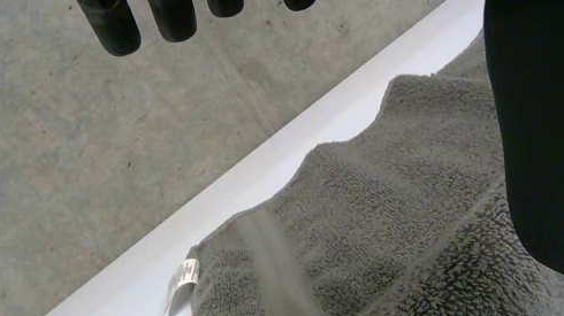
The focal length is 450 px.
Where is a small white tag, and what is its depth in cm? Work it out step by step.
Position in the image: (184, 280)
Endpoints: (168, 314), (194, 259)
Size in the image = sqrt((194 - 168)^2 + (314 - 259)^2) = 61 px
True size ≈ 5.2 cm
Distance = focal length * true size / size in the image = 450 * 5.2 / 61 = 38.4 cm
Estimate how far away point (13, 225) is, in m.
0.614
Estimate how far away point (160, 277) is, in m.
0.502
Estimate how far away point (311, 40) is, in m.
0.770
